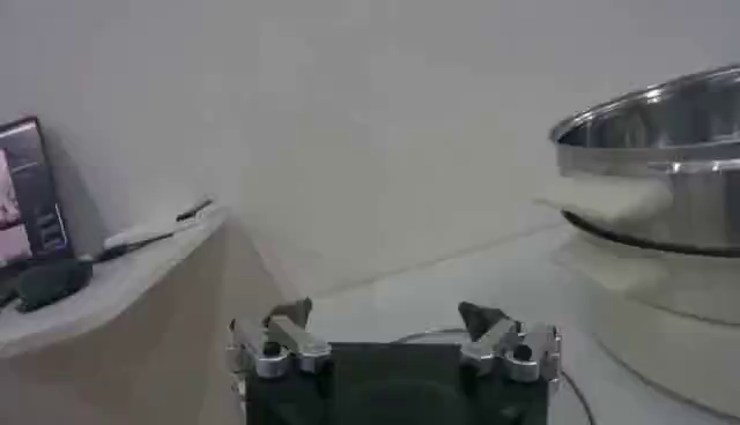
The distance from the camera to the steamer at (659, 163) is 240 millimeters.
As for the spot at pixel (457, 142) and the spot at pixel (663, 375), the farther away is the spot at pixel (457, 142).
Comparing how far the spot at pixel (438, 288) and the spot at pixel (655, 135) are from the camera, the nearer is the spot at pixel (655, 135).
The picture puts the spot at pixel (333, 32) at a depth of 593 millimeters.
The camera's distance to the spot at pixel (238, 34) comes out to 597 millimeters.
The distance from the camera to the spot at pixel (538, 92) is 608 millimeters.
